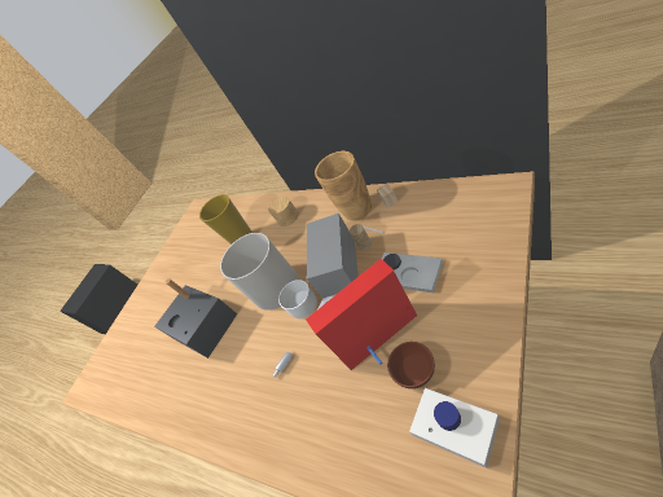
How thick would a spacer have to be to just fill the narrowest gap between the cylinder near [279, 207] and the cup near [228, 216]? 2.1 inches
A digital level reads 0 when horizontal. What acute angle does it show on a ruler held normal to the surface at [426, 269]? 90 deg
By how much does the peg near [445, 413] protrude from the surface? 0.6 inches
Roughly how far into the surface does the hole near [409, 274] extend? 0.3 inches
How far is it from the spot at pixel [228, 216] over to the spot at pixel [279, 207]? 3.8 inches
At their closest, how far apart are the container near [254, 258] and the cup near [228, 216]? 3.5 inches
